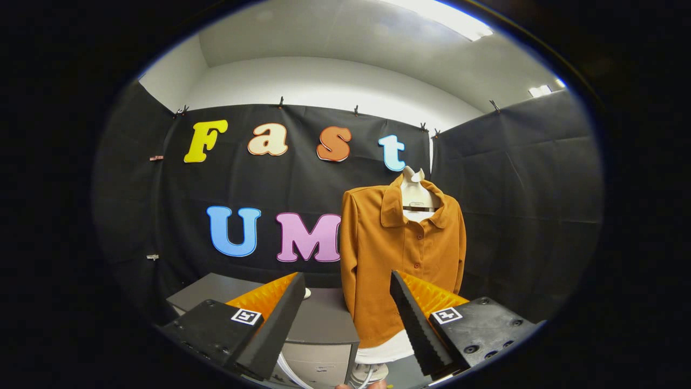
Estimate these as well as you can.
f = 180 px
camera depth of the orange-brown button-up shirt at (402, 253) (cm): 46
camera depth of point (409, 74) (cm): 136
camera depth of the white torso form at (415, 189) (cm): 51
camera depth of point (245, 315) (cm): 6
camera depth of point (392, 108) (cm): 120
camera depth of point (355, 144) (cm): 105
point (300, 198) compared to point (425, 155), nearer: point (300, 198)
